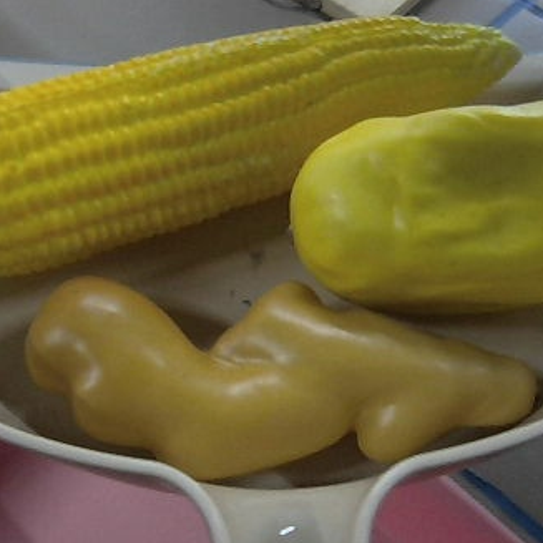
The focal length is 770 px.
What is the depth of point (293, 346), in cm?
18.3
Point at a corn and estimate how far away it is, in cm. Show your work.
Position in the image: (63, 168)
Opposite edges: (191, 45), (240, 205)
Apparent size = √((240 - 191)² + (205 - 45)²) = 167 px
True size ≈ 4.5 cm
Distance = focal length × true size / apparent size = 770 × 4.5 / 167 = 20.7 cm
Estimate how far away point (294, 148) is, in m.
0.212
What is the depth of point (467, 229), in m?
0.184
